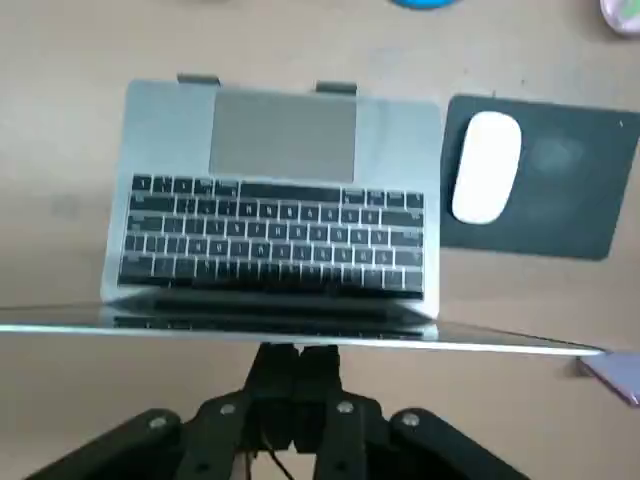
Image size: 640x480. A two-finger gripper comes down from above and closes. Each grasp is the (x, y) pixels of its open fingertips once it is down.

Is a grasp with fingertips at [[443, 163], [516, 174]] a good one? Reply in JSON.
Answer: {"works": true}

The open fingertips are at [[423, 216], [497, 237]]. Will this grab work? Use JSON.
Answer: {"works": false, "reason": "slips"}

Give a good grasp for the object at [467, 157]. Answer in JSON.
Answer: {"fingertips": [[440, 164], [516, 186]]}

